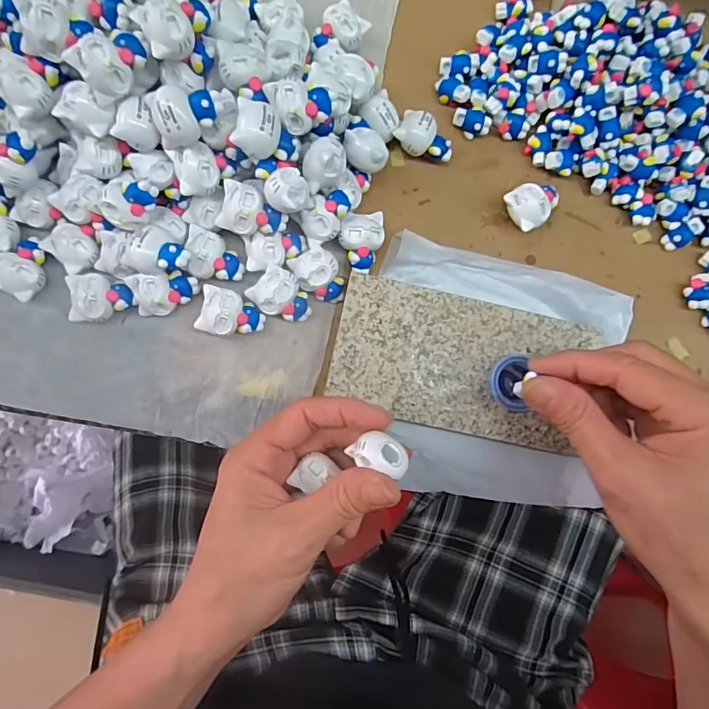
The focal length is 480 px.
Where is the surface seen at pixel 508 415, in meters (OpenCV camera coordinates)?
(0.085, 0.033, 0.265)

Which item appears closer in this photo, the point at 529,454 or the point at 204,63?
the point at 204,63

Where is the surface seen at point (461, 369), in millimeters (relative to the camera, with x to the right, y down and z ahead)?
(59, 9, 264)

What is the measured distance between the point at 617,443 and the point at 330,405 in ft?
0.41

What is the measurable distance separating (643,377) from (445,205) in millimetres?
151

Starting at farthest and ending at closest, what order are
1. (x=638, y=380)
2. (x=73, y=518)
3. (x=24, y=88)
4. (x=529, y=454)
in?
1. (x=73, y=518)
2. (x=529, y=454)
3. (x=24, y=88)
4. (x=638, y=380)

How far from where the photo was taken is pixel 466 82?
0.29 meters

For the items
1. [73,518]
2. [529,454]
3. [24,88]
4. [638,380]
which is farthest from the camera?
[73,518]

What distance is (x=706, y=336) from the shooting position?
296 millimetres

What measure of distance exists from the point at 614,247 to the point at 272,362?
0.728ft

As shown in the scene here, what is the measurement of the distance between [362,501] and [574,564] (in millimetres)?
286

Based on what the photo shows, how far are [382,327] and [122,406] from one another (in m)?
0.15

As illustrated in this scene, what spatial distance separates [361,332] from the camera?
26.1 centimetres

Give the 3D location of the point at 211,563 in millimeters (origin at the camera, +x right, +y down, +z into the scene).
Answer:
(-62, 90, 207)

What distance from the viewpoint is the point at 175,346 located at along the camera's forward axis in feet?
0.87

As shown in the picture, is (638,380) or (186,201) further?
(186,201)

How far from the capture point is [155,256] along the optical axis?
24.6cm

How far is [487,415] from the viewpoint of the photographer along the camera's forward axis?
264 millimetres

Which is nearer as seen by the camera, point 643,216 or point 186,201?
point 186,201

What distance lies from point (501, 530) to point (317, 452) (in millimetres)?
262

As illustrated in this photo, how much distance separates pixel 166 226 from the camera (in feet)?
0.86

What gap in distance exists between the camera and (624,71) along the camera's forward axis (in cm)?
28.0

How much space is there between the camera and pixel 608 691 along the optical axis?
0.57 meters
